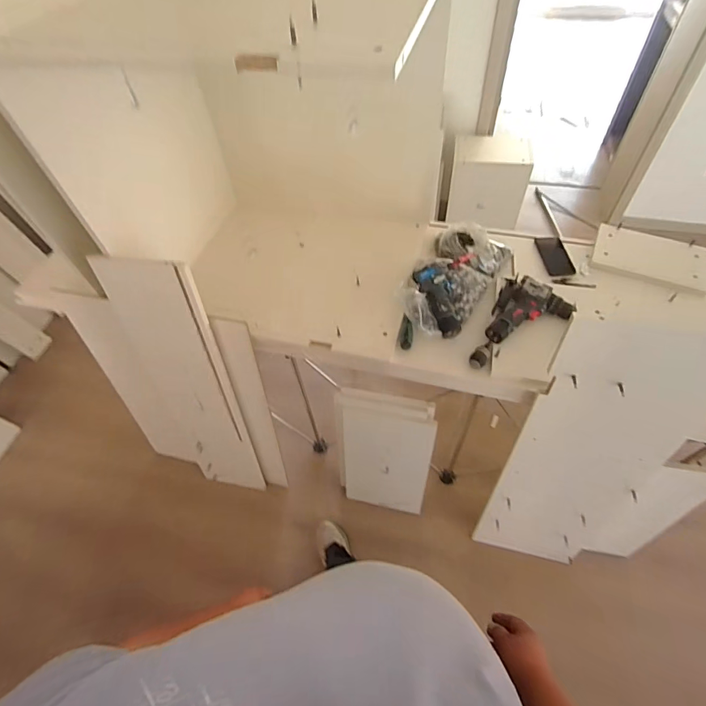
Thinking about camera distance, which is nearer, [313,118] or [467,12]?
[313,118]

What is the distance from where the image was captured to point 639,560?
148.5 cm

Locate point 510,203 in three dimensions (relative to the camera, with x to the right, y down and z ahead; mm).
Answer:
(811, -771, 2075)

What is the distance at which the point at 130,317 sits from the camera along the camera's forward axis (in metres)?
1.092

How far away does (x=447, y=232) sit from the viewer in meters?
1.200

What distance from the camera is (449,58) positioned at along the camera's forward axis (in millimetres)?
1971

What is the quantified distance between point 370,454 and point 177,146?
3.566 ft

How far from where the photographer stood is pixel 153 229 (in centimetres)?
108.9

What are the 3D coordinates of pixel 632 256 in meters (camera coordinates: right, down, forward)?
(0.828, -0.287, 1.197)

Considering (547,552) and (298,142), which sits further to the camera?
(547,552)

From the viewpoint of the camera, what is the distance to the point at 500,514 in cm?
131.1

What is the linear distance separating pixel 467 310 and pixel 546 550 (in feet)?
2.968

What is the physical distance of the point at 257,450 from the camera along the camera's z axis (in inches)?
56.96

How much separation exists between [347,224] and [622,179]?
194.0cm

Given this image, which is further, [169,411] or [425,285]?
[169,411]

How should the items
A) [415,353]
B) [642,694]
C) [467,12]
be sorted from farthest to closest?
[467,12], [642,694], [415,353]

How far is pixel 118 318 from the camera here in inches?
43.68

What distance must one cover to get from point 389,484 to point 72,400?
159.0 cm

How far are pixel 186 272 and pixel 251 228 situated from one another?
0.374m

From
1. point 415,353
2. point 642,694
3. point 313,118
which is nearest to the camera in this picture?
point 415,353

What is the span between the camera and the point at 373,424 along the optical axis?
4.227 feet

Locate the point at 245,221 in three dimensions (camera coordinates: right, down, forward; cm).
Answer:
(-33.0, -40.3, 124.0)

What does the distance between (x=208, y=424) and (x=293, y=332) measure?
0.473m
